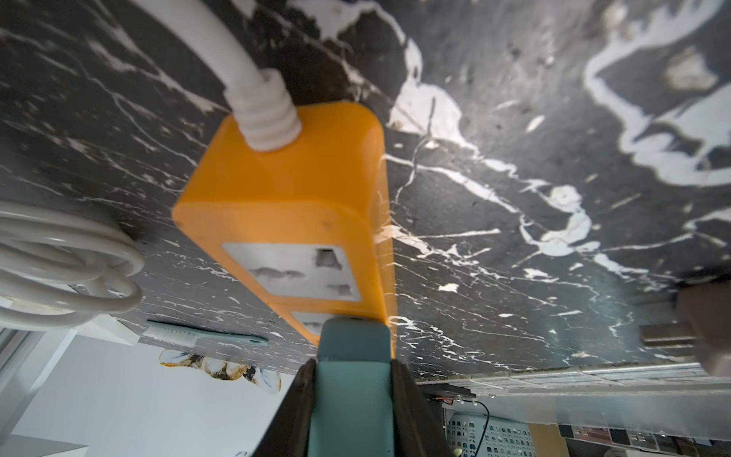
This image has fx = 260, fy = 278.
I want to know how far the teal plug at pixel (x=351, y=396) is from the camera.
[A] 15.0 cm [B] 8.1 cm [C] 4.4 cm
B
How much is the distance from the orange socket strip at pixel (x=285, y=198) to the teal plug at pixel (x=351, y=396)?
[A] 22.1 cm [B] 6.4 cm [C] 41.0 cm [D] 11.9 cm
B
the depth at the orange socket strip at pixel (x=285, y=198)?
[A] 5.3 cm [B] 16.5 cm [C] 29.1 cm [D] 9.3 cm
A
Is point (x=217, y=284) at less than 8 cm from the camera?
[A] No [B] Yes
A
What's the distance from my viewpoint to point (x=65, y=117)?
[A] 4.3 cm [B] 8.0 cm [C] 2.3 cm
B
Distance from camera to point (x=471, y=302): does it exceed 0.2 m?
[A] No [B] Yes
A
